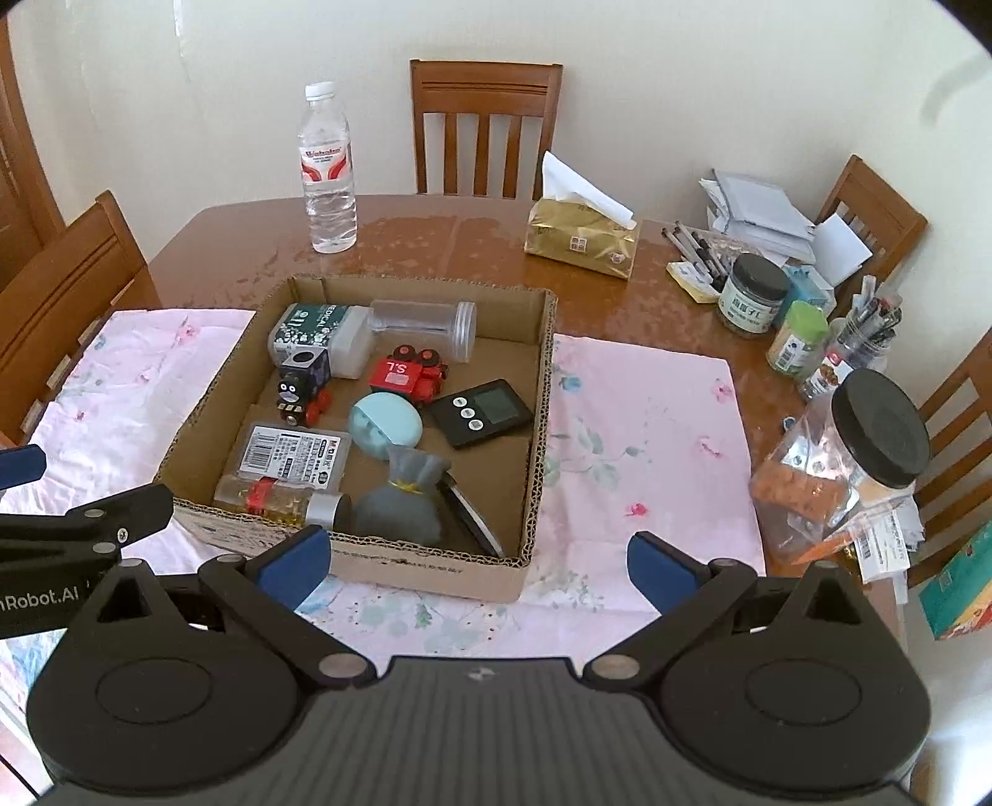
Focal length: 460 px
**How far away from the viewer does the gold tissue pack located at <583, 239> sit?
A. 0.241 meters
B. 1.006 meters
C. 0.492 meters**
C.

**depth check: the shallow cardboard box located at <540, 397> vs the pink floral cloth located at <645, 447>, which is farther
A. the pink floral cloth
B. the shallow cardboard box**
A.

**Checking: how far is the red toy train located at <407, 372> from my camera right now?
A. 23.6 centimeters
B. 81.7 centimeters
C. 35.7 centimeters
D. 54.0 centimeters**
C.

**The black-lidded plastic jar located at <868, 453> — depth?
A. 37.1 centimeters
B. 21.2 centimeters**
B.

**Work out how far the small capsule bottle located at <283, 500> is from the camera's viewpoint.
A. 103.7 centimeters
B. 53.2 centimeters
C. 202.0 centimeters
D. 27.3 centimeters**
D.

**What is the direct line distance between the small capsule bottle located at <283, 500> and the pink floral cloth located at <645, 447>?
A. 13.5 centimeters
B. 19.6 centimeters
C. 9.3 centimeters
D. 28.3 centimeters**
D.

